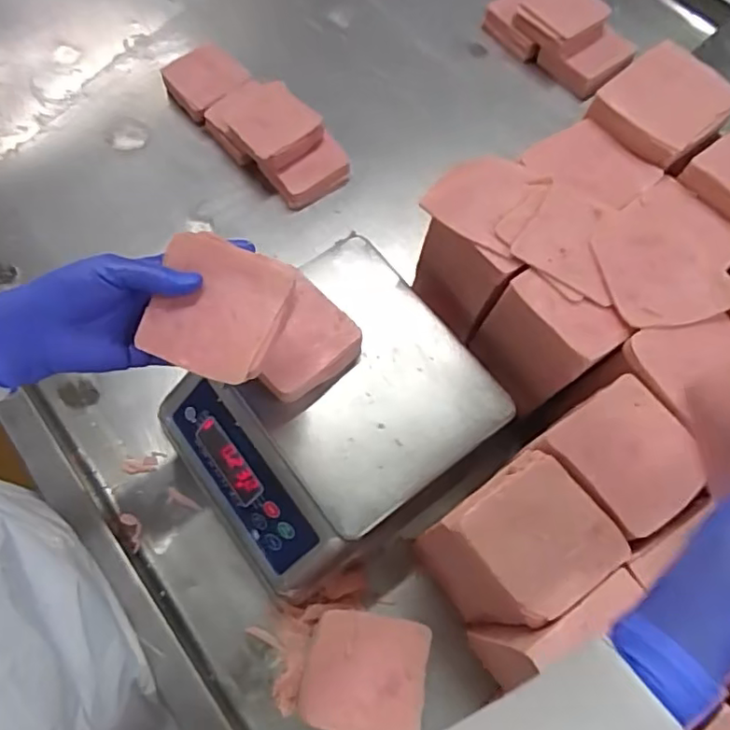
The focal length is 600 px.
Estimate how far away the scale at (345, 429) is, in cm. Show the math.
Edge pixels: (216, 505), (437, 317)
Real size ~ 27.3 cm
Size in pixels = sqrt((437 - 216)**2 + (505 - 317)**2) = 290 px
Distance from the camera = focal length * real size / size in pixels = 600 * 27.3 / 290 = 56.5 cm
